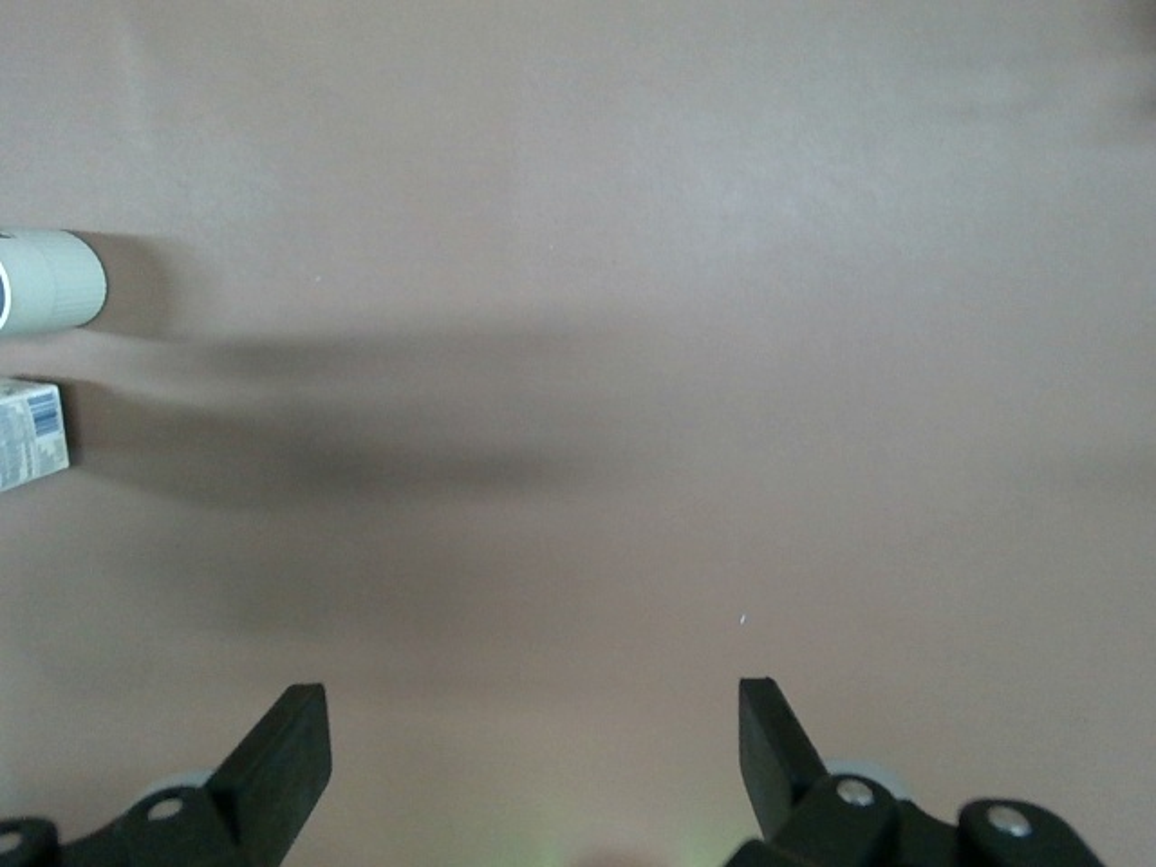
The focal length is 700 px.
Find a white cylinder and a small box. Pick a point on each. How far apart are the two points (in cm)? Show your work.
White cylinder: at (55, 284), depth: about 49.8 cm
Small box: at (33, 450), depth: about 52.6 cm
Gap in the image plane: about 12.6 cm
Depth gap = 52.6 - 49.8 = 2.8 cm
Distance = sqrt(gap in the image plane^2 + depth gap^2) = sqrt(12.6^2 + 2.8^2) = 12.9 cm
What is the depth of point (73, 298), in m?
0.516
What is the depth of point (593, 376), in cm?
53.8
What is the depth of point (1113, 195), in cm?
47.3
